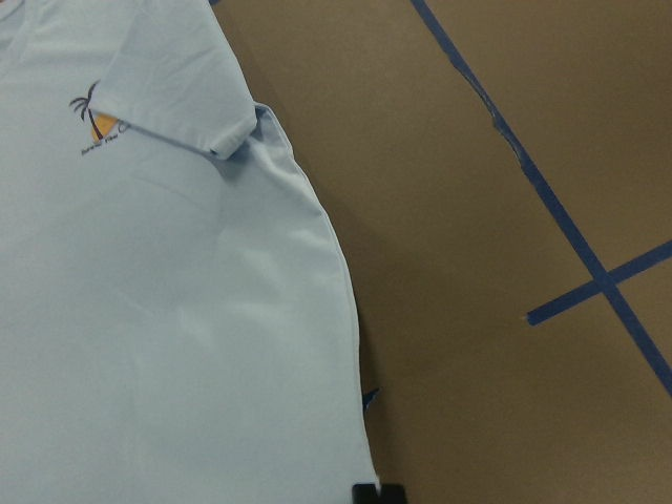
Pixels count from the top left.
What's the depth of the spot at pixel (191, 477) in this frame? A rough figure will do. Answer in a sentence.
The distance from the camera to the spot at pixel (191, 477) is 36 cm.
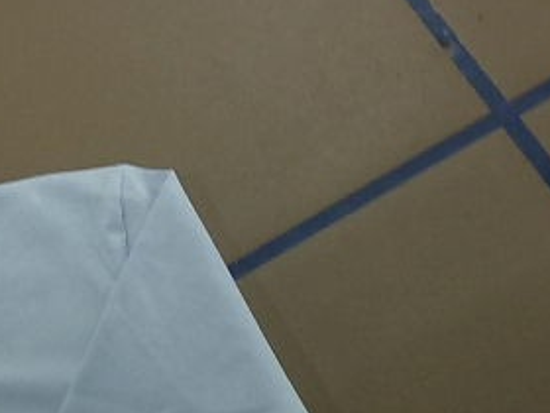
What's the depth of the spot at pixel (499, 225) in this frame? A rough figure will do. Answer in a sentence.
The distance from the camera to the spot at pixel (499, 225) is 46 cm.
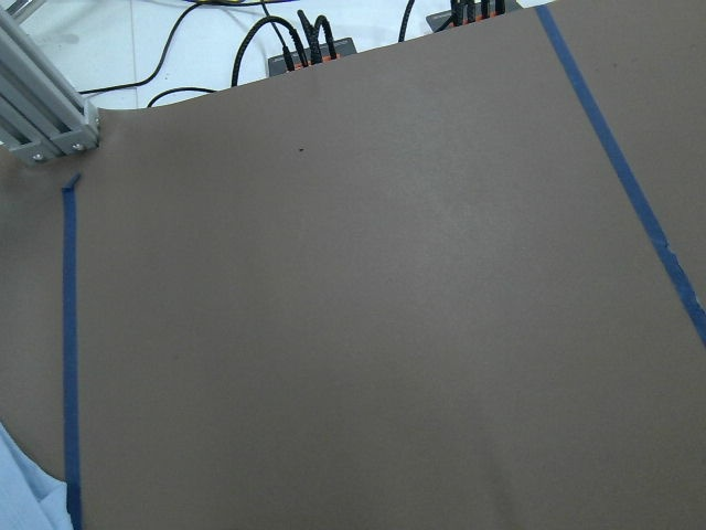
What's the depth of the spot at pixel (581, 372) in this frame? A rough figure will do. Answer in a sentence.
The distance from the camera to the spot at pixel (581, 372) is 30 cm.
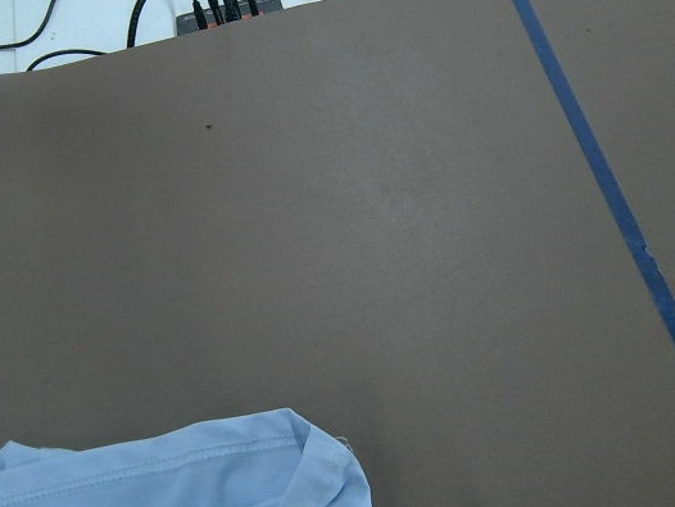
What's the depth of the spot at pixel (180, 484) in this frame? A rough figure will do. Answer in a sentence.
The distance from the camera to the spot at pixel (180, 484) is 29 cm.
